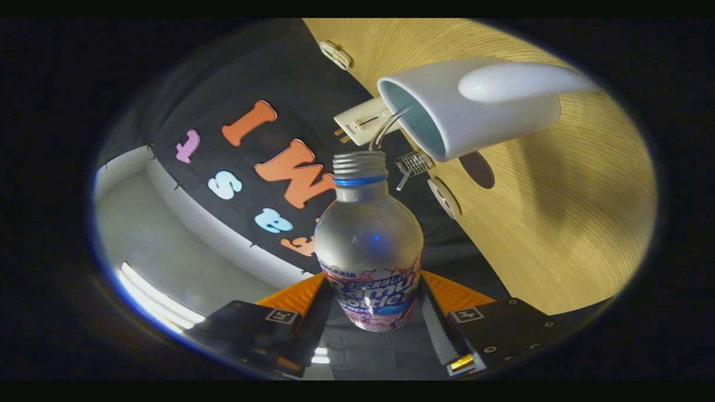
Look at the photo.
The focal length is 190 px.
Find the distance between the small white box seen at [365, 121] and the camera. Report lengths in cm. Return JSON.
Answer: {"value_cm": 44.9}
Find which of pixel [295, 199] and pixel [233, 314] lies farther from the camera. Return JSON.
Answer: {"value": "pixel [295, 199]"}
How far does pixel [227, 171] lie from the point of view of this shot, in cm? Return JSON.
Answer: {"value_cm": 84.7}
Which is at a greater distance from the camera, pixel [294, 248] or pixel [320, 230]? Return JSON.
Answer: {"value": "pixel [294, 248]"}
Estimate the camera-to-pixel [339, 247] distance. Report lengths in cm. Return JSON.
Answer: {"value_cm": 9.5}
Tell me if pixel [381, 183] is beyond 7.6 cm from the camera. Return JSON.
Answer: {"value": true}
